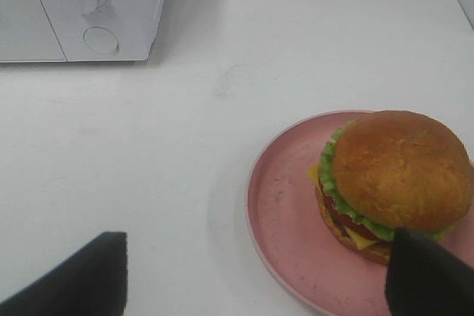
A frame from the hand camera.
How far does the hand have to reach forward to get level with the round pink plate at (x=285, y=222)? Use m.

0.240 m.

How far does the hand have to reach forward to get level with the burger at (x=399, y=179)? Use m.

0.176 m.

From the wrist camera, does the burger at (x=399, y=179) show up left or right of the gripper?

Right.

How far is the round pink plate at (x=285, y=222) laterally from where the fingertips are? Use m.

Right: 0.030 m.

